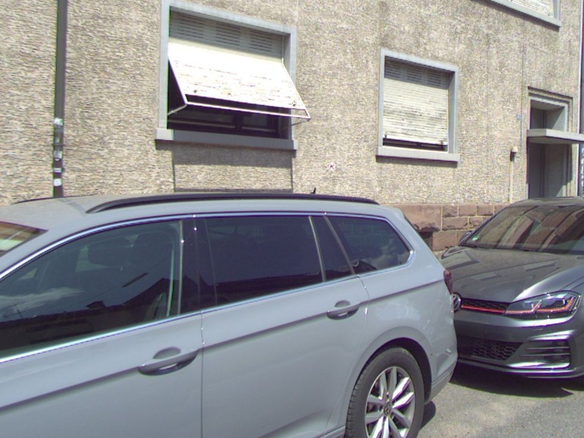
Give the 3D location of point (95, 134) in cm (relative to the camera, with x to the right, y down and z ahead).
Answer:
(-217, -91, 651)

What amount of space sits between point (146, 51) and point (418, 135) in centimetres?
494

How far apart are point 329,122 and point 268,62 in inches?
49.9

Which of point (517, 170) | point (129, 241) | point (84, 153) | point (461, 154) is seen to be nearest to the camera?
point (129, 241)

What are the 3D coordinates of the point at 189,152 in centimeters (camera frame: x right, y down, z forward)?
(-126, -80, 720)

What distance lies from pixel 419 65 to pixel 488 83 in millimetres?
1775

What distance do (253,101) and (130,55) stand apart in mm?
1512

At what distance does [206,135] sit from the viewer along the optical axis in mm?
7236

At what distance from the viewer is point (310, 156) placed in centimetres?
831

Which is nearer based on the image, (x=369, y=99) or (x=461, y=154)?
(x=369, y=99)

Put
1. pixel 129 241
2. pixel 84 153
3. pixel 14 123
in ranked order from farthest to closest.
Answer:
pixel 84 153 → pixel 14 123 → pixel 129 241

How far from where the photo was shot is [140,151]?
22.4 ft

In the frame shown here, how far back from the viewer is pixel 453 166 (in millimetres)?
10232

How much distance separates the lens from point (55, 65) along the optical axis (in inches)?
241

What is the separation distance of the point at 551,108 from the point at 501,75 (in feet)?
8.60

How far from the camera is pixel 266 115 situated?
8.40 meters

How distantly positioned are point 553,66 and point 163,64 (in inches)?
351

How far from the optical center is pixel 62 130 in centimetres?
623

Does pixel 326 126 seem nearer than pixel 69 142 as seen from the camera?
No

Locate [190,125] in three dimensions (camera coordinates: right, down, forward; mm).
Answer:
(-1281, -1144, 7388)

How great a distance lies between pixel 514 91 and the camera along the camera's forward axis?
11222mm

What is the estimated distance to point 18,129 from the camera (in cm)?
604

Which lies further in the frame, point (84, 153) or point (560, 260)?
point (84, 153)
